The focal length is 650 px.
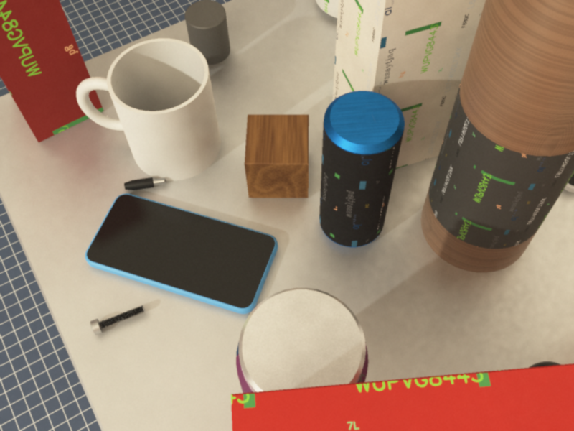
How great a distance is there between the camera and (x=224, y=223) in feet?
1.74

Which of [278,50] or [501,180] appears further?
[278,50]

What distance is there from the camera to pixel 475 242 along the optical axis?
1.562 feet

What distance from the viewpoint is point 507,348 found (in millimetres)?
481

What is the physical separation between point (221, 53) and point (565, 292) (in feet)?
1.22

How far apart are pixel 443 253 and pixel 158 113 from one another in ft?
0.81

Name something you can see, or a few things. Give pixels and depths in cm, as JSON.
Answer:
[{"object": "bolt", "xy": [114, 320], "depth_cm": 49.0}, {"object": "jar", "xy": [300, 343], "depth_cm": 33.6}, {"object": "can", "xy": [358, 165], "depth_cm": 42.5}, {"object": "phone", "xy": [184, 252], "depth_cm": 51.8}]

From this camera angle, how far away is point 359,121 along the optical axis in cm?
42.2

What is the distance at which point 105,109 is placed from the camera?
60.6cm

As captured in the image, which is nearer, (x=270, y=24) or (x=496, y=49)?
(x=496, y=49)

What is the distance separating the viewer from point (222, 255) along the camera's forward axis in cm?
51.6

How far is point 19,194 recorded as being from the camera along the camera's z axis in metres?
0.56

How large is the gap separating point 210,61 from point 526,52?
36.4cm

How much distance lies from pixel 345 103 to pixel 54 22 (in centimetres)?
24.4

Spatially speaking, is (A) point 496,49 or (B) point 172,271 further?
(B) point 172,271

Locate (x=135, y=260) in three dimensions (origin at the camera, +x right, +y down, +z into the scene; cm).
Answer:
(-11.9, 3.5, 51.5)

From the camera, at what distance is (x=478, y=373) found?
0.27m

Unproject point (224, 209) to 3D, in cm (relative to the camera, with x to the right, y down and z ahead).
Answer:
(-5.2, -0.5, 54.8)
